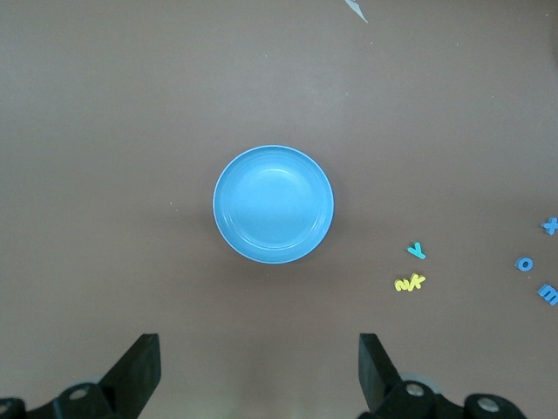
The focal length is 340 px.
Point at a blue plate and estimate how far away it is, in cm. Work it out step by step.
Pixel: (274, 194)
Edge pixels: (231, 162), (315, 246)
Apparent size = sqrt((315 - 231)^2 + (246 - 162)^2) = 119 px
Real size ≈ 19.7 cm
Depth = focal length * real size / apparent size = 340 * 19.7 / 119 = 56.3 cm
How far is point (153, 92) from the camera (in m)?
0.55
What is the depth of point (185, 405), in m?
0.66
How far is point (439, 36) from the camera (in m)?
0.53
